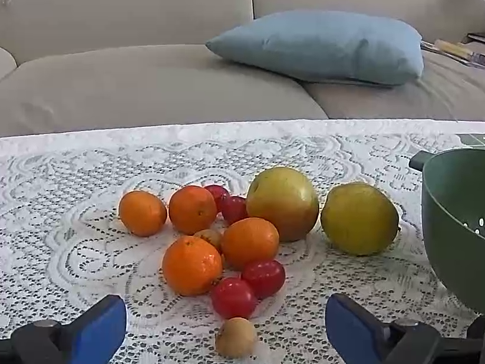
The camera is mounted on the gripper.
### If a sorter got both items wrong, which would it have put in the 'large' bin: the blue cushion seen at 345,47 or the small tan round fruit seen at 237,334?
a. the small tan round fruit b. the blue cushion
a

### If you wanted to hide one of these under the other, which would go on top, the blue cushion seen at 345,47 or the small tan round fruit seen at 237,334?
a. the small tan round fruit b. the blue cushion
b

